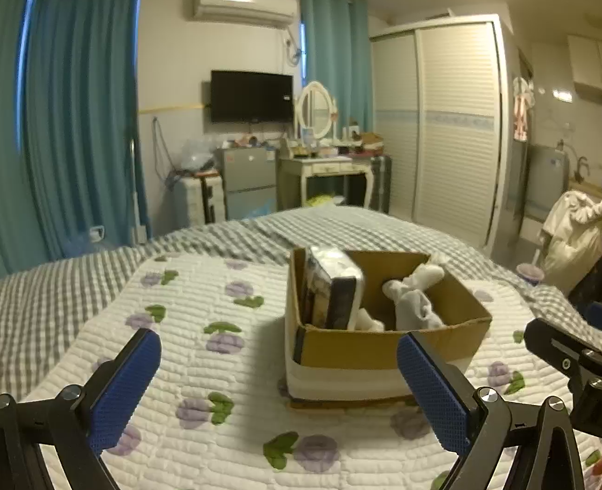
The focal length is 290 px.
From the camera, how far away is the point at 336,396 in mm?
251

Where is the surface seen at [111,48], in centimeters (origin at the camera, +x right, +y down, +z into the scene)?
(-133.7, -146.7, 137.1)

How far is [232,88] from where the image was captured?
1.927 meters

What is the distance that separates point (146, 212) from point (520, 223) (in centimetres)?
375.4

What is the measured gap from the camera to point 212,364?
1.039 ft

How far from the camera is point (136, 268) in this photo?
1.572 feet

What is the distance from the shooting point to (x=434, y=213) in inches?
95.07

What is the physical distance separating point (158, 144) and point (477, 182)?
2496 millimetres

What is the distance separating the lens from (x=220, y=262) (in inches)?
20.31

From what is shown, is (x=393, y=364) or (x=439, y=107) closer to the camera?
(x=393, y=364)

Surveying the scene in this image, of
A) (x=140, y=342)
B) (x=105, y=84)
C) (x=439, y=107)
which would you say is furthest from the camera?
(x=439, y=107)

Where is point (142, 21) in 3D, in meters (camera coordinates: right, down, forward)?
(-1.142, -1.719, 1.414)

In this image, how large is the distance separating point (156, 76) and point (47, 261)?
1.612 metres

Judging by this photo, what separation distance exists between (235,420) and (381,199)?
8.524 feet

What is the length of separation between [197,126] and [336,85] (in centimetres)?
136.0

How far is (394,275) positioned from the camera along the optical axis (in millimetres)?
418

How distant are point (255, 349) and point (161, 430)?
0.518ft

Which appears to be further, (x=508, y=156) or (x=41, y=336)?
(x=508, y=156)

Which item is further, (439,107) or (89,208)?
(439,107)

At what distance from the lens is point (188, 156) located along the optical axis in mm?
1776

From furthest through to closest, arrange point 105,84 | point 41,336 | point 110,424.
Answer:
point 105,84, point 41,336, point 110,424

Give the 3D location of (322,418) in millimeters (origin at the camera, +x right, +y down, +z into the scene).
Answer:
(25, 179, 258)

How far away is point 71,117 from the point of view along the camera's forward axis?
1392mm
